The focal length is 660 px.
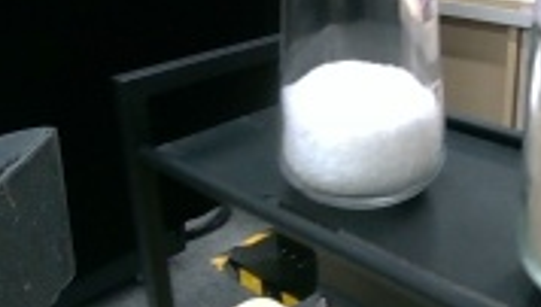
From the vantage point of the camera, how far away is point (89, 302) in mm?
1719

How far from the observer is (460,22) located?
64.63 inches

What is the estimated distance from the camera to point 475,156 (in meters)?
0.281

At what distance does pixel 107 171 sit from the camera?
1595 mm
